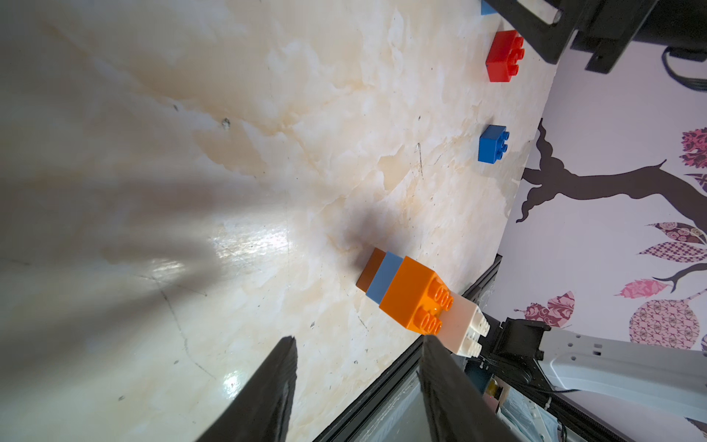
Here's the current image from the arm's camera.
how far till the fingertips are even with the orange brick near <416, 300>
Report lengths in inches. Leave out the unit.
1.3

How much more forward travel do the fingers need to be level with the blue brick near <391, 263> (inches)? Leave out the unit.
2.1

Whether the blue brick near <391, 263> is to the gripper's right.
yep

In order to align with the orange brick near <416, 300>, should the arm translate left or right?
right

